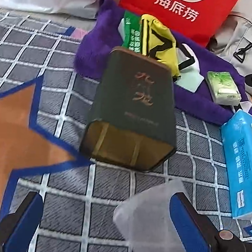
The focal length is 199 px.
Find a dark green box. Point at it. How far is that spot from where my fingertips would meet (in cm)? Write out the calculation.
Where the fingertips would meet: at (106, 194), depth ≈ 13.1 cm
Dark green box: at (132, 112), depth ≈ 16.3 cm
Ahead = object depth - fingertip depth = 16.3 - 13.1 = 3.2 cm
Right of the fingertips ≈ 2.2 cm
Down from the fingertips ≈ -6.0 cm
Straight-line distance = √(ahead² + right² + down²) = √(3.2² + 2.2² + (-6.0)²) = 7.1 cm
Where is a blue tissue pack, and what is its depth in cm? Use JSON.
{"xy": [251, 164], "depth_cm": 20.9}
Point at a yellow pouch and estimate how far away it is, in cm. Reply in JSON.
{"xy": [158, 45], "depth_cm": 27.7}
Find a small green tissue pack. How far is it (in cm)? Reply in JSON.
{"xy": [222, 88], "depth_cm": 31.1}
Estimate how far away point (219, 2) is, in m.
0.286
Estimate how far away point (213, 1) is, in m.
0.290
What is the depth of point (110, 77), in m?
0.181
